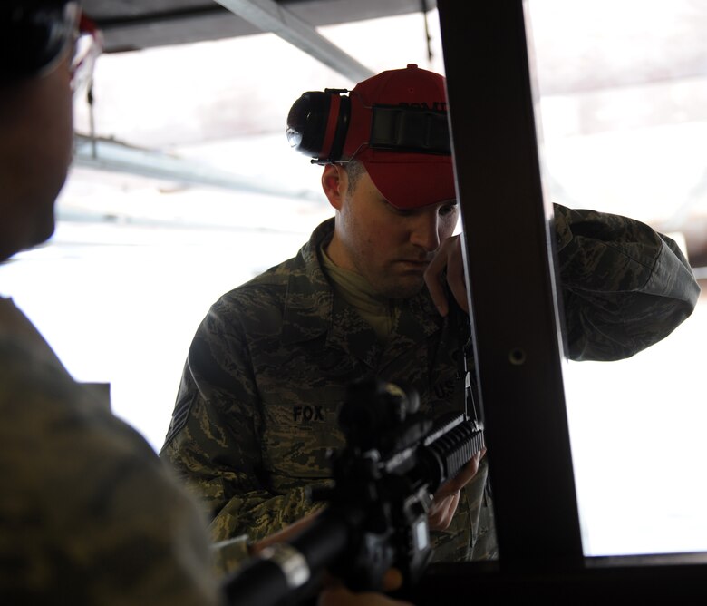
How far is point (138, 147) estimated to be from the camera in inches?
143

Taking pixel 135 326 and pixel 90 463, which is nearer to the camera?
pixel 90 463

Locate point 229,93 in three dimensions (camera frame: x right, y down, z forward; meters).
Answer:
(-0.72, -1.21, 4.54)

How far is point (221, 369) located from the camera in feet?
4.91

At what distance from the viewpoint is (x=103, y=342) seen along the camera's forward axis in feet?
22.2

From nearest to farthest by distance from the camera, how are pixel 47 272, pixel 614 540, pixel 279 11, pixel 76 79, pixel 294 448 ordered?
pixel 76 79 < pixel 294 448 < pixel 279 11 < pixel 614 540 < pixel 47 272

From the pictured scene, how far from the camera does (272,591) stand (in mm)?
470

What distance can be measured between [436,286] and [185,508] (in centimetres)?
104

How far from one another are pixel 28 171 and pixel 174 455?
0.99 metres

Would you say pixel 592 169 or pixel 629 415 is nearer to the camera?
pixel 592 169

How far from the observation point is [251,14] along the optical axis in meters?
2.19

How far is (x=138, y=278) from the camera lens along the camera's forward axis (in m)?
6.72

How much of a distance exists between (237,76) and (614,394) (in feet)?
14.9

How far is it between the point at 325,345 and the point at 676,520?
4.47m

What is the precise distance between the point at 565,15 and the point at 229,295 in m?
2.90

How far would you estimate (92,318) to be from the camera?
6.59 metres

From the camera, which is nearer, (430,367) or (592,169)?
(430,367)

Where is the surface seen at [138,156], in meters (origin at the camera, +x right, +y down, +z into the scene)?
(-1.00, -0.68, 3.63)

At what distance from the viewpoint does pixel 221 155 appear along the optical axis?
16.9 feet

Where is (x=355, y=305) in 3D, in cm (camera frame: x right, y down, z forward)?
(0, 0, 165)

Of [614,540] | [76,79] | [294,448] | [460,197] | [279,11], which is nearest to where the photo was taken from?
[76,79]

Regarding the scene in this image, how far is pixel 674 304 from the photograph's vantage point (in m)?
1.66

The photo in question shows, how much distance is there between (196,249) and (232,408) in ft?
17.5
